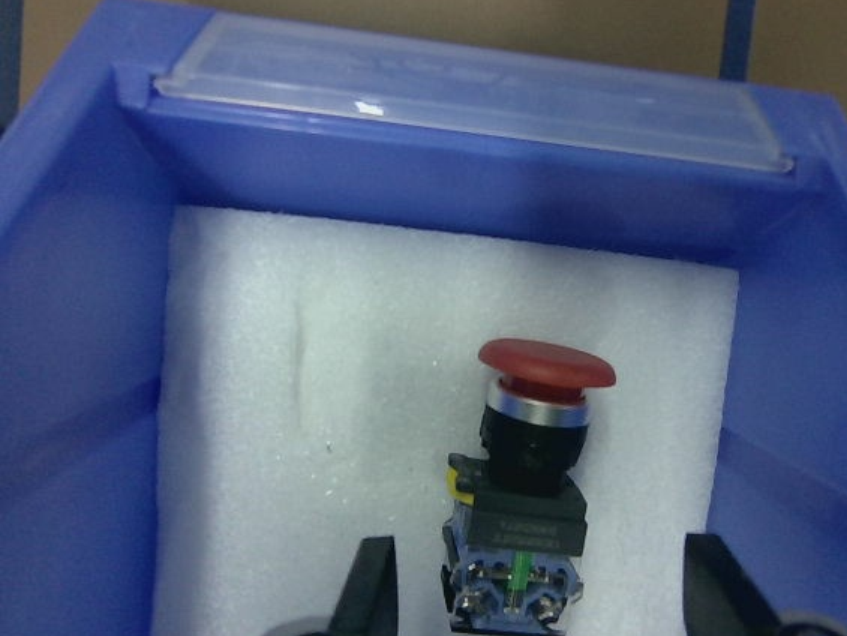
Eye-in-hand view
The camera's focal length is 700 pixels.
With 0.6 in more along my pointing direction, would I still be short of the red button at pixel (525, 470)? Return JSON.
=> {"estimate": true}
